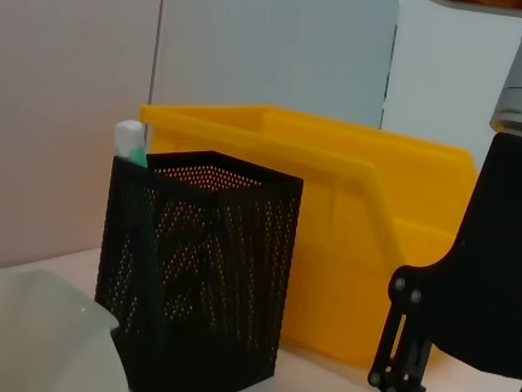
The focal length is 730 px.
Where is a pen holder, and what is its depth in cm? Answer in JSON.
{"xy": [201, 231], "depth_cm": 34.0}
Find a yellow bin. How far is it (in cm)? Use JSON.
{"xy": [367, 177], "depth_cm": 39.9}
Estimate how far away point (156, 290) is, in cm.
35.2
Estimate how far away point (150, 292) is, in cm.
35.4
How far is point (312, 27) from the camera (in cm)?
76.5
